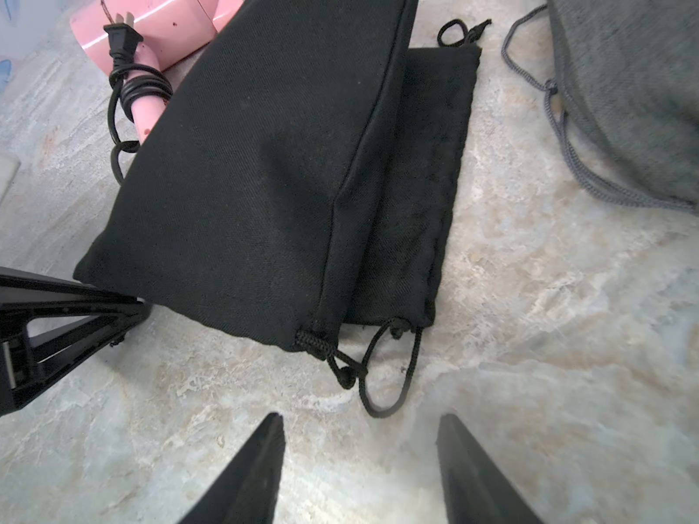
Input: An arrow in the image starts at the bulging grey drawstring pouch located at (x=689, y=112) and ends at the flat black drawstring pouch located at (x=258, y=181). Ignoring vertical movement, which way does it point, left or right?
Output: Left.
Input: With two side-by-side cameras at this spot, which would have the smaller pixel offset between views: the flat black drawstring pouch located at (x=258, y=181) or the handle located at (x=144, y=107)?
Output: The handle.
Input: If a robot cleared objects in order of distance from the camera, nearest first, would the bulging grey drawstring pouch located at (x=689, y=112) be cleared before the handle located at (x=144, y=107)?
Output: Yes.
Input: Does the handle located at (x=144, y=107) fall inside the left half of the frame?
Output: Yes.
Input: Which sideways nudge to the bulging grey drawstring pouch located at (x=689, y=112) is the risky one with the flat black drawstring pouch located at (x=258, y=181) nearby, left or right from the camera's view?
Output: Left.
